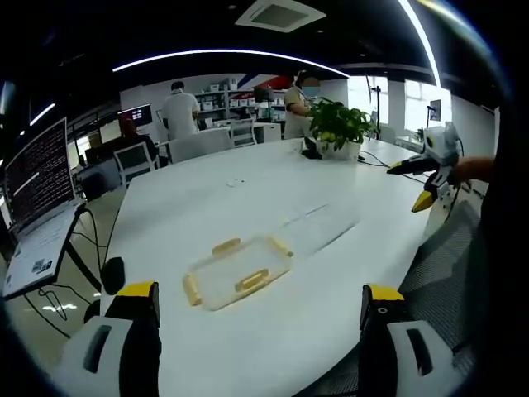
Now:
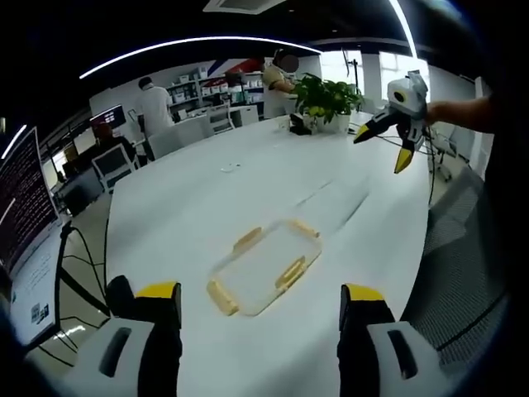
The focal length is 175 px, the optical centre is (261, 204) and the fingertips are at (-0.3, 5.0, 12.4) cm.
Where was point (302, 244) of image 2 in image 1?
[273, 260]
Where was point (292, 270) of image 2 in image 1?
[252, 278]
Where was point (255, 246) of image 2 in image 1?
[233, 255]
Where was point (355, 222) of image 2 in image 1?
[333, 247]
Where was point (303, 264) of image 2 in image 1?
[266, 277]
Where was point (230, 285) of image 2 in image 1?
[200, 281]
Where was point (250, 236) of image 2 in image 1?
[228, 245]
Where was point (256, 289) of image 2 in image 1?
[221, 289]
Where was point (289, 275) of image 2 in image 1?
[249, 283]
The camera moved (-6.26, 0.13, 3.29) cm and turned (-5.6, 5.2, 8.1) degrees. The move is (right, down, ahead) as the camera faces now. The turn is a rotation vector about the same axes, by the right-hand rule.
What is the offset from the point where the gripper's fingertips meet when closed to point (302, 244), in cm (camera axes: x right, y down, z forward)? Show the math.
Same point in image 1: (273, 260)
Lens distortion: small
Without the rotation = (273, 260) rotated by (5.6, -5.2, -8.1) degrees = (263, 240)
Parallax in x = 263 - 302 = -39 px
Pixels from centre = 263 - 261 = 2 px
Depth = (focal length * move right - pixels from centre * move ahead) / parallax = (175 * (-6.26) - 2 * 3.29) / (-39) = (-1095.5 - 6.58) / (-39) = -1102.08 / (-39) = 28.3 cm
Right of the camera ≈ 7.0 cm
Down from the camera ≈ 6.7 cm
From the fingertips = (right, down, depth) - fingertips = (7.0, 6.7, 28.3) - (-0.3, 5.0, 12.4) = (7.3, 1.7, 15.9) cm
Between the fingers? no
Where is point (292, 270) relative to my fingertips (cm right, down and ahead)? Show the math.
Same point in image 1: (252, 278)
Lens distortion: small
Without the rotation = (252, 278) rotated by (5.6, -5.2, -8.1) degrees = (246, 261)
Parallax in x = 246 - 292 = -46 px
Pixels from centre = 246 - 261 = -15 px
Depth = (focal length * move right - pixels from centre * move ahead) / parallax = (175 * (-6.26) - (-15) * 3.29) / (-46) = (-1095.5 - (-49.35)) / (-46) = -1046.15 / (-46) = 22.7 cm
Right of the camera ≈ 4.2 cm
Down from the camera ≈ 9.0 cm
From the fingertips = (right, down, depth) - fingertips = (4.2, 9.0, 22.7) - (-0.3, 5.0, 12.4) = (4.5, 4.0, 10.3) cm
Between the fingers? no
